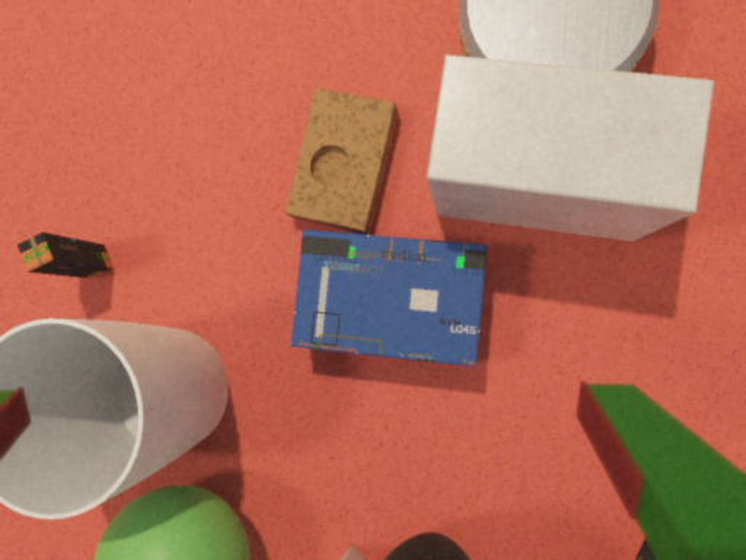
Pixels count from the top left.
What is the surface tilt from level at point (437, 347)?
about 0 degrees

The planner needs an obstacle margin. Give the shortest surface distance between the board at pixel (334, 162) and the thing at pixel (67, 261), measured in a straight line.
about 9.8 cm

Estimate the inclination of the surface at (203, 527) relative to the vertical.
about 27 degrees

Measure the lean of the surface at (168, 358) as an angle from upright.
about 2 degrees

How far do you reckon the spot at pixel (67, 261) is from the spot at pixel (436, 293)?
about 16.9 cm

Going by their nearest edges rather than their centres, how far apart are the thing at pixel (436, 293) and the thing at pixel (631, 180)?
about 1.4 cm

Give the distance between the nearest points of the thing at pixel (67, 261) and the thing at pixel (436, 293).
about 10.7 cm

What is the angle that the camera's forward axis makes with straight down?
about 9 degrees

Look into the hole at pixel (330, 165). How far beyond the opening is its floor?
about 0.6 cm

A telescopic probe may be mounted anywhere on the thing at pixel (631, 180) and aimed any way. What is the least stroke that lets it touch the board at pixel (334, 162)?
about 2.7 cm

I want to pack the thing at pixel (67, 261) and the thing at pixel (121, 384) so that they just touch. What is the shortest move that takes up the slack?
about 3.5 cm

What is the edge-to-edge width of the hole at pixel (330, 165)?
about 2.0 cm

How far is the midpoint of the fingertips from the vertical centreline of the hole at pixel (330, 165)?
about 9.3 cm

